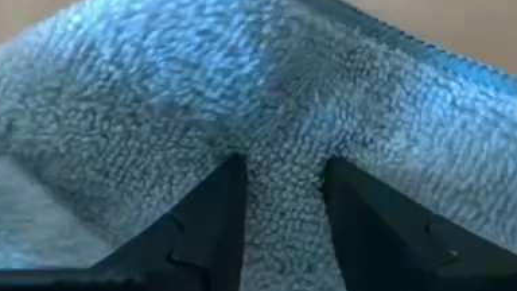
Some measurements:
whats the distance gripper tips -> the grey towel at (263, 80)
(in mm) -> 27 mm.
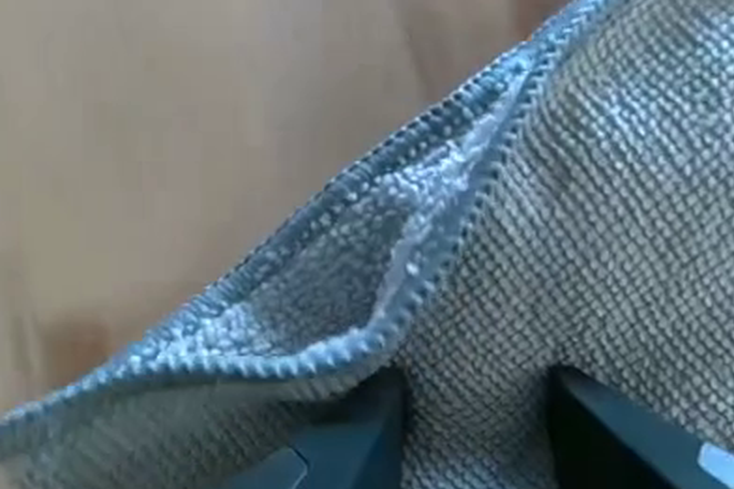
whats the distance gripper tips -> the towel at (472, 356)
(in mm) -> 11 mm.
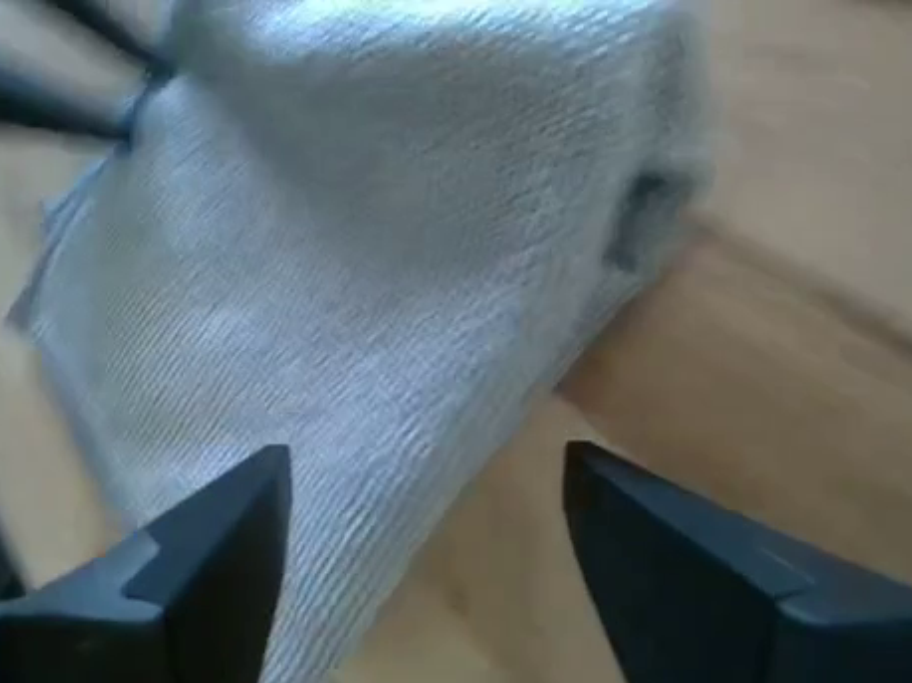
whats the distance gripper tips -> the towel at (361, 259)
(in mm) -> 52 mm.
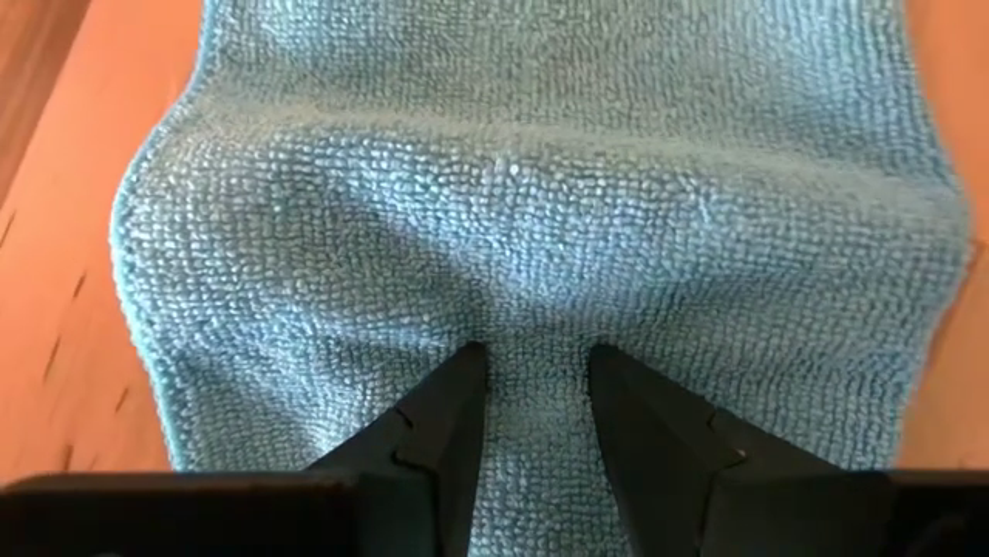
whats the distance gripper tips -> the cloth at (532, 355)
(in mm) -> 8 mm.
